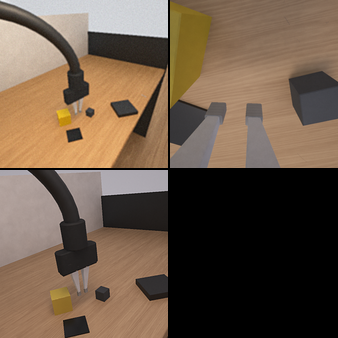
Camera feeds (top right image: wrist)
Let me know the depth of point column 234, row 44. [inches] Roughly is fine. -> Somewhere near 5 inches.
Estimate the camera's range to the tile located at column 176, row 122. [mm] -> Its depth is about 152 millimeters.
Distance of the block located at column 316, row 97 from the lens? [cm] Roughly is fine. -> It's 11 centimeters away.
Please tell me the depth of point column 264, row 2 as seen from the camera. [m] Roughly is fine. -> Close to 0.11 meters.
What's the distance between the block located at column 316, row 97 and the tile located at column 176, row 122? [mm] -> About 149 millimeters, straight-line.
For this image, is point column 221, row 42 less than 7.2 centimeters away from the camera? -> no
